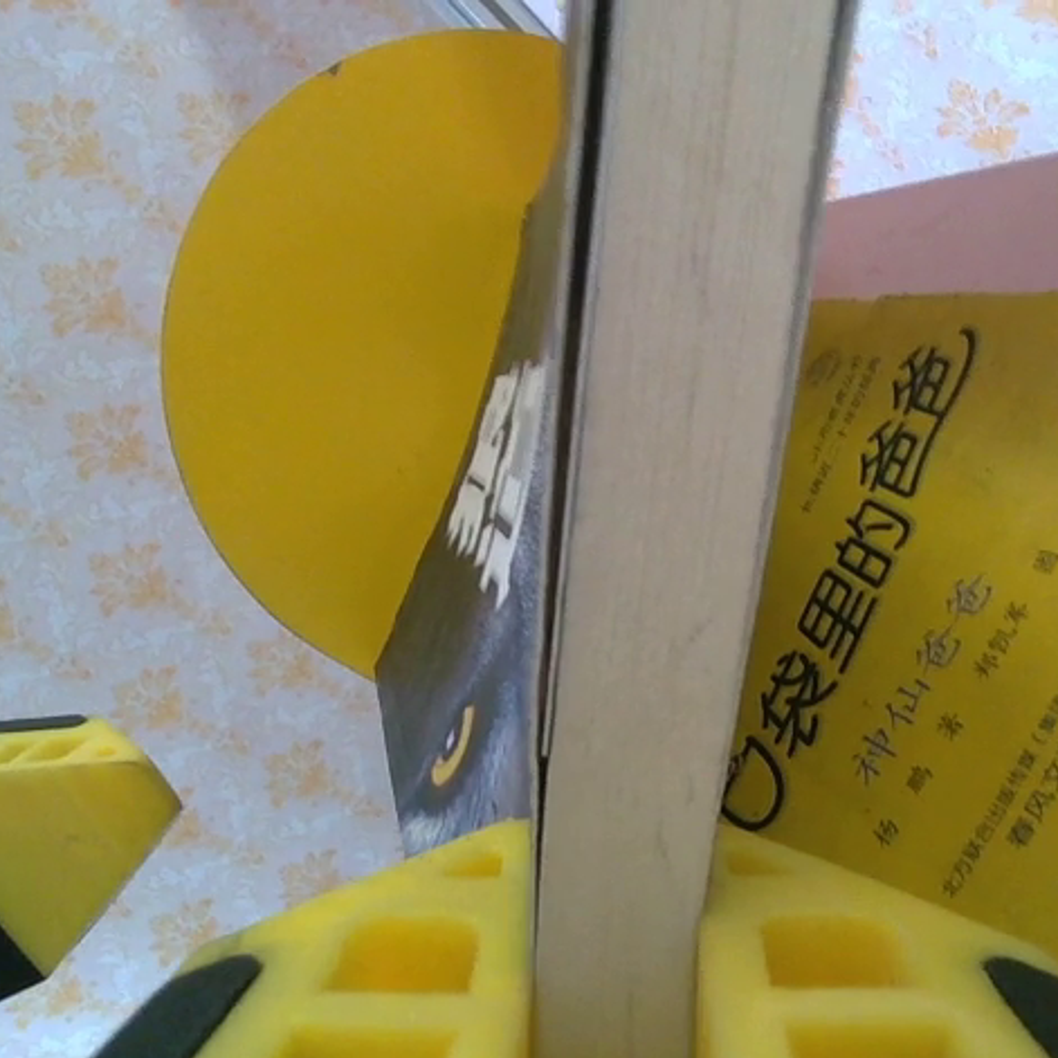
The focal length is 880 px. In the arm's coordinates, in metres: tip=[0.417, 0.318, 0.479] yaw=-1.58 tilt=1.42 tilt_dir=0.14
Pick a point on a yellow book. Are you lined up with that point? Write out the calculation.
Yellow book: pixel (971, 630)
Going straight down, the gripper lands at: (840, 985)
Error right in the image ≈ 0.035 m
Error up in the image ≈ 0.037 m
Image right, in the arm's axes = (cos(yaw), sin(yaw)) = (cos(-1.58), sin(-1.58)) = (-0.009, -1.000)
Image up, in the arm's axes = (-sin(yaw), cos(yaw)) = (1.000, -0.009)
Move = error right × image right + error up × image up = 0.035 × (-0.009, -1.000) + 0.037 × (1.000, -0.009) = (0.037, -0.035) m
New position = tip + move = (0.417, 0.318) + (0.037, -0.035) = (0.454, 0.283) m
Distance to move = √(0.037² + (-0.035)²) = 0.051 m
Lined up (within 0.02 m)? 0.051 ≥ 0.02, so no
